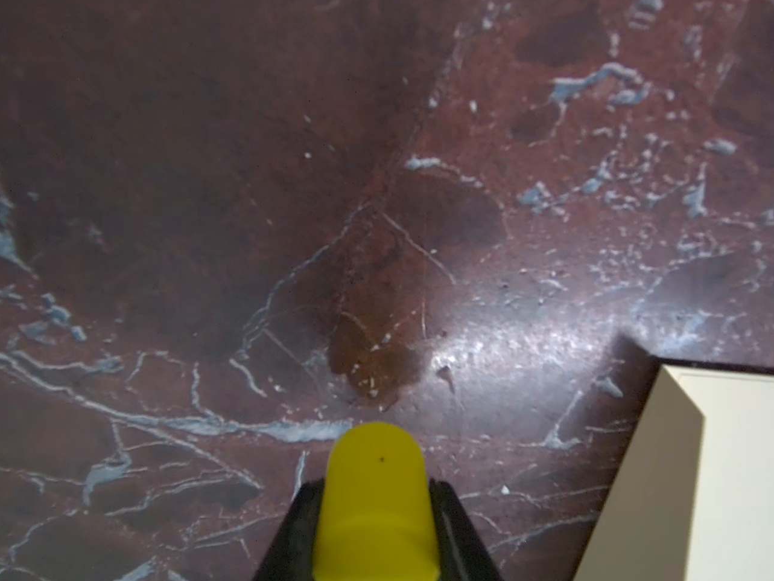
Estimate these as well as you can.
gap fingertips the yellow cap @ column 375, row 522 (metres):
0.019
